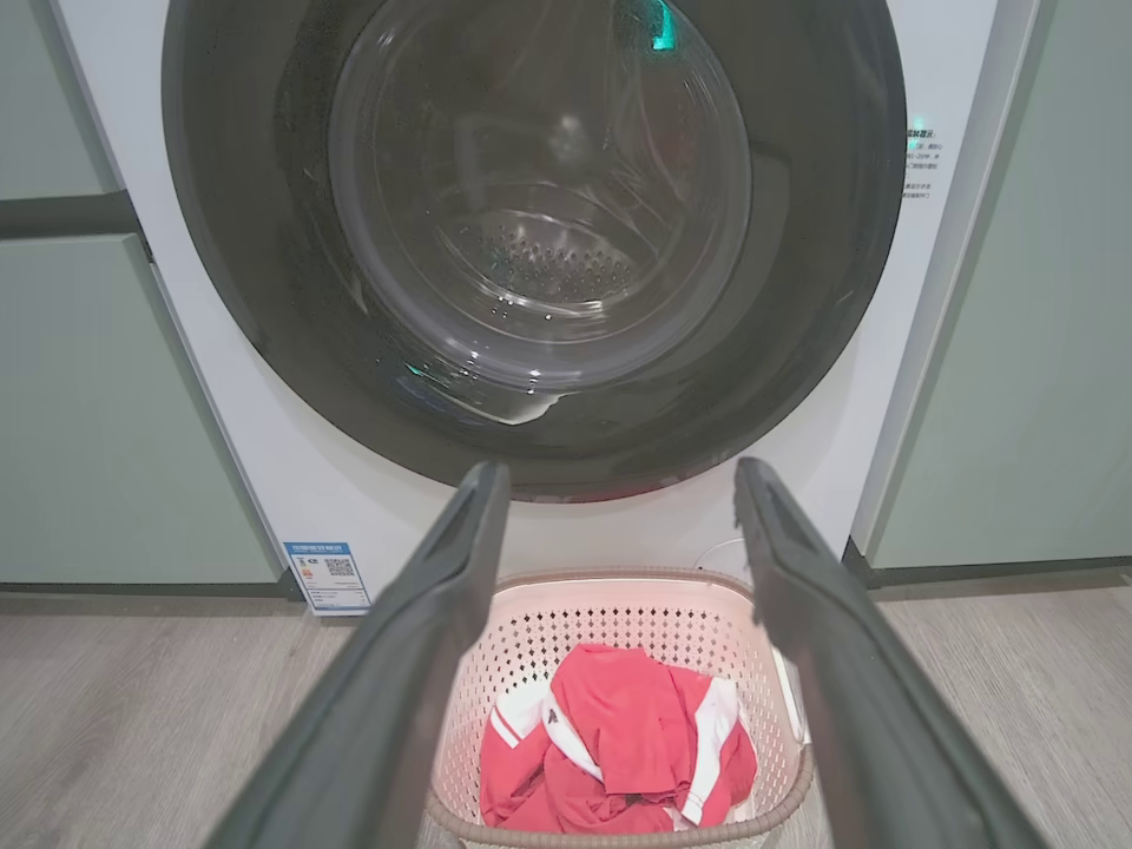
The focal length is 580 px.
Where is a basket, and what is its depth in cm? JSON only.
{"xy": [673, 614], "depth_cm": 59.0}
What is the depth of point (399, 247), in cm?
46.8
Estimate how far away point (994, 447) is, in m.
0.578
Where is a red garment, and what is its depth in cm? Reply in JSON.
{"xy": [617, 744], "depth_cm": 48.9}
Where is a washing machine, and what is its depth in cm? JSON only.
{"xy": [543, 222], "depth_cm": 46.7}
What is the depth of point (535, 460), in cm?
50.7
